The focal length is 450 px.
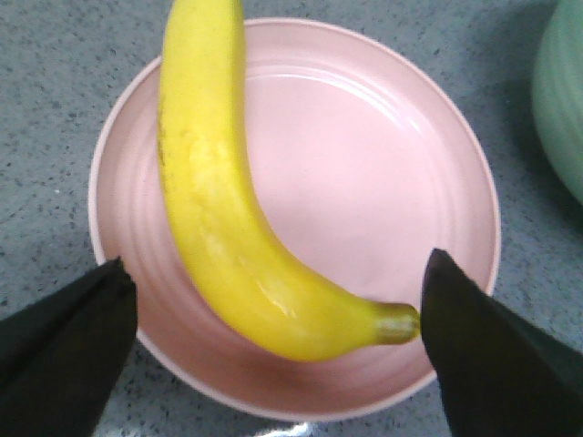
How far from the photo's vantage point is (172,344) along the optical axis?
180 millimetres

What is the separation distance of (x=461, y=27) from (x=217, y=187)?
0.759 ft

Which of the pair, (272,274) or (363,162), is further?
(363,162)

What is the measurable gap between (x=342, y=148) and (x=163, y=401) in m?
0.15

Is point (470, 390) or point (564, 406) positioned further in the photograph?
point (470, 390)

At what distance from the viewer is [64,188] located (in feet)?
0.73

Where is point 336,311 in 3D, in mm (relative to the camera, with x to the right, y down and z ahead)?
(17, 44, 174)

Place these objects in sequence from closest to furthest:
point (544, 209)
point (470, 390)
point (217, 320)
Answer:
point (470, 390), point (217, 320), point (544, 209)

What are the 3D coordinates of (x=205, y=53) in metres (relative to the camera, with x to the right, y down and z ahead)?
(-0.037, -0.062, 0.192)

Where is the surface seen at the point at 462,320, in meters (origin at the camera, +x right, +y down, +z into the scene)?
(0.034, 0.025, 0.091)

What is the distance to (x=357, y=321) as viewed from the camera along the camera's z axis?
0.579ft

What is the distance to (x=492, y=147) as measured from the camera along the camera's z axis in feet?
0.92

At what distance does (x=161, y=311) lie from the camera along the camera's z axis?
0.19 metres

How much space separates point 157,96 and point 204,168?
0.227 feet

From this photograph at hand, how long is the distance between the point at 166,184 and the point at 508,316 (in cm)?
13.9

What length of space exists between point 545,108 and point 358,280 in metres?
0.14

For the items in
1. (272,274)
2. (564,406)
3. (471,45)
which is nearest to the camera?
(564,406)

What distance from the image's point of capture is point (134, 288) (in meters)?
0.10

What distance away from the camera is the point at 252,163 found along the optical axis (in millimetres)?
241

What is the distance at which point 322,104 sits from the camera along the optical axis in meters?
0.26

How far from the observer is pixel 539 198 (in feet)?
0.90

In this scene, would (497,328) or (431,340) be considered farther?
(431,340)

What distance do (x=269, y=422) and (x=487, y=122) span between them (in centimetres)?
21.8
